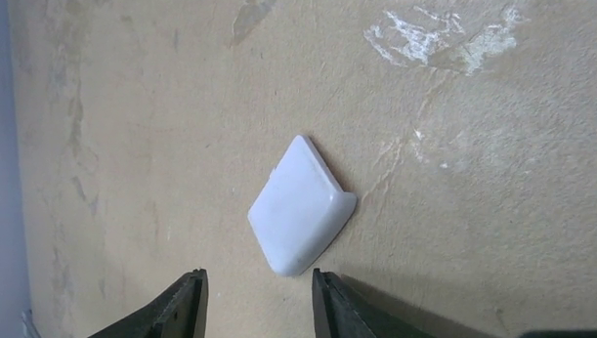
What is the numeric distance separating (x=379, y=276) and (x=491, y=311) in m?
0.036

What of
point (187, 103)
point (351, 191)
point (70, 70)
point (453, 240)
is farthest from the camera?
point (70, 70)

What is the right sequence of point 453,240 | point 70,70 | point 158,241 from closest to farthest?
point 453,240 → point 158,241 → point 70,70

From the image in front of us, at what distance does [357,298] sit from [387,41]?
7.8 centimetres

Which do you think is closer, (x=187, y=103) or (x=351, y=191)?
(x=351, y=191)

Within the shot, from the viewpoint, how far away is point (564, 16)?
10.1cm

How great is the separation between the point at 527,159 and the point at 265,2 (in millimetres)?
115

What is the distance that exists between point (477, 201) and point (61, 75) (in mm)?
397

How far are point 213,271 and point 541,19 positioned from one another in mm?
173

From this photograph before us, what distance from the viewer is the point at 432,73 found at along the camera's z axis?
12.4 centimetres

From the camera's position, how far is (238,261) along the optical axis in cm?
19.7

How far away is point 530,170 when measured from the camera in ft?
0.352

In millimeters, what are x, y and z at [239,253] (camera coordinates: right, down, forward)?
(-28, 40, 197)

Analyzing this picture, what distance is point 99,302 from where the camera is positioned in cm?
35.6

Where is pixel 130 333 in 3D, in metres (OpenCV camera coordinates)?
(-0.034, 0.033, 0.081)

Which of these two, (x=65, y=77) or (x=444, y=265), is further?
(x=65, y=77)

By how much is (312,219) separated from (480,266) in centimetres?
5.6

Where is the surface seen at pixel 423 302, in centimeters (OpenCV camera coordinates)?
(3.8, 4.1, 12.9)

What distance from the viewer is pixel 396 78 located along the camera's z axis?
0.435 ft

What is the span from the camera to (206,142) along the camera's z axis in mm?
211

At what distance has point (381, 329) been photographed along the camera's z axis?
8.6 cm

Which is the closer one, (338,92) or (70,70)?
(338,92)

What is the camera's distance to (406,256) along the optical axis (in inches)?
5.23
